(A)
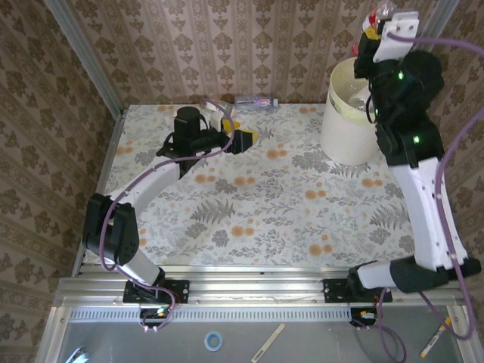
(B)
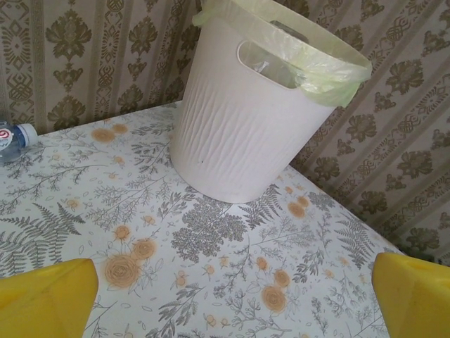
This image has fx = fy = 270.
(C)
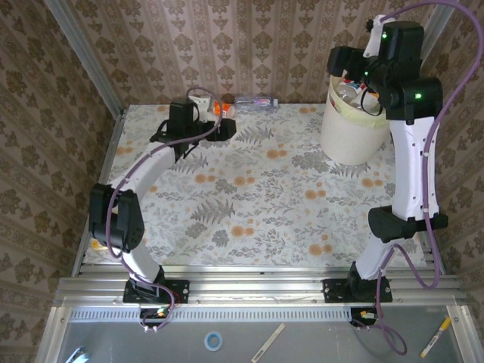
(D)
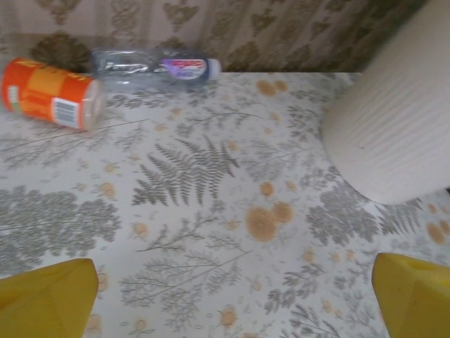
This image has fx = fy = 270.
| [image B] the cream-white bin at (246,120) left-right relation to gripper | Right |
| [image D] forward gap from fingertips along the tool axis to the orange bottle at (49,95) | 20.8 centimeters |
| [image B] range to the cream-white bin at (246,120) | 38.0 centimeters |
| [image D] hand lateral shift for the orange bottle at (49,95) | 18.1 centimeters to the left |
